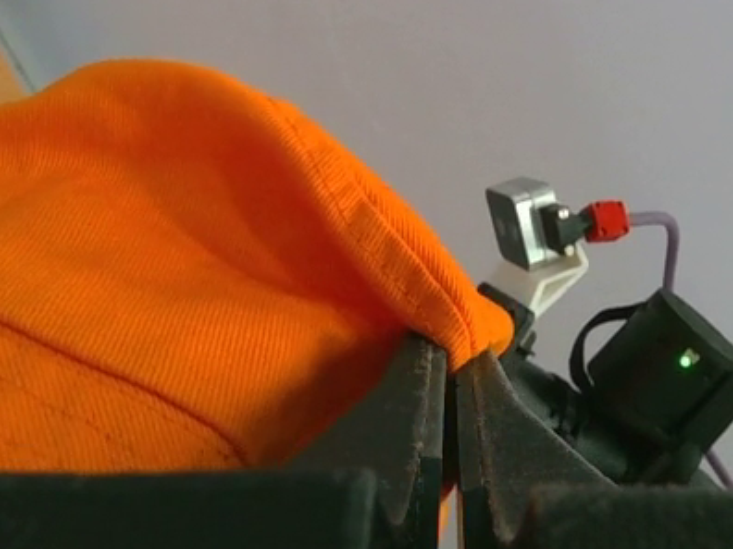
Q: Report the depth value at the spot at pixel <119, 390>. Report lengths in cm. Just the number.
A: 13.2
Q: distance from the spot at pixel <119, 390> to the spot at pixel <485, 106>? Report lengths in cm. Just the number.
A: 60.3
Q: Check whether the distance from the camera to the spot at pixel <682, 23> is below 50 centimetres.
A: no
Q: Could you estimate how far the spot at pixel <237, 102> is from the camera? Report lengths in cm. Just the number.
A: 14.5
